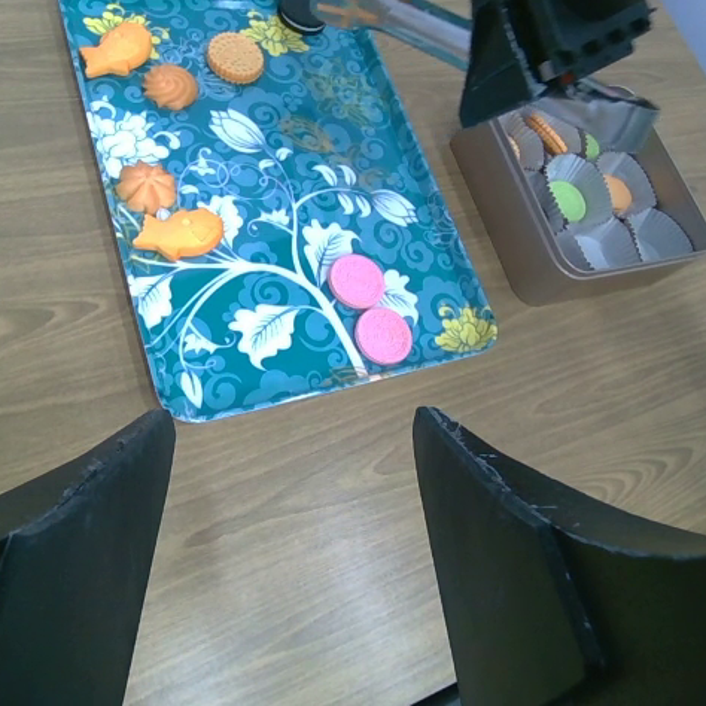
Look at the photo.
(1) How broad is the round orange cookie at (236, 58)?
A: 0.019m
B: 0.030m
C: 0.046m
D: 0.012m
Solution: C
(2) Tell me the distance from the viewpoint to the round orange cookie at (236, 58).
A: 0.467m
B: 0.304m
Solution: A
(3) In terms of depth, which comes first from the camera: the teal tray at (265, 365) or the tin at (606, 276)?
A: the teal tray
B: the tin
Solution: A
